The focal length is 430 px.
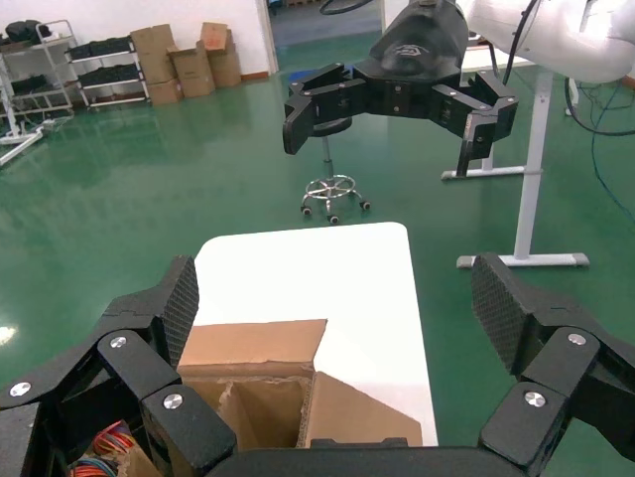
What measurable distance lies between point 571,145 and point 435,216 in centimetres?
128.2

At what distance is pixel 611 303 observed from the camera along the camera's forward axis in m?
1.781

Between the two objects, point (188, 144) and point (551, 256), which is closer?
point (551, 256)

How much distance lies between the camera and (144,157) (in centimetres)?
397.3

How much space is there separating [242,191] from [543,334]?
321.7 centimetres

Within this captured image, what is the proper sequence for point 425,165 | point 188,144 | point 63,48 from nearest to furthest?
point 425,165 < point 188,144 < point 63,48

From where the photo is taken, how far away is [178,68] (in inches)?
200.85

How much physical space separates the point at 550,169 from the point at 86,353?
3.098 metres

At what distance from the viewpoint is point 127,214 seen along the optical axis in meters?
3.120

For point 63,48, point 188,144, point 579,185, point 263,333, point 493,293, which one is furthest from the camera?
point 63,48

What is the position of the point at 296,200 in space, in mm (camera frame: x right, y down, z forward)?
(-153, -270, 3068)

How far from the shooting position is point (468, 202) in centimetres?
261.3

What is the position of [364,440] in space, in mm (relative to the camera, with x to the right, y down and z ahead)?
(43, 185, 393)

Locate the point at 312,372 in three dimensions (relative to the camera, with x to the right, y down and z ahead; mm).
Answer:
(-6, 137, 442)

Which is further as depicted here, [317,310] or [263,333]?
[317,310]

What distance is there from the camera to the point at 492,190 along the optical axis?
2.700 metres

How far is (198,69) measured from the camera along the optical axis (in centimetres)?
512.8

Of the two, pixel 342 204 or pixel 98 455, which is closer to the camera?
pixel 98 455

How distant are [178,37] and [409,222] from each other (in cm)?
414.6

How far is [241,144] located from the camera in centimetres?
399.8

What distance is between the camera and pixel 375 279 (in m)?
0.986

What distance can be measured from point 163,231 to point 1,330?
42.00 inches

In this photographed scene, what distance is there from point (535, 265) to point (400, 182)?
1.120 metres
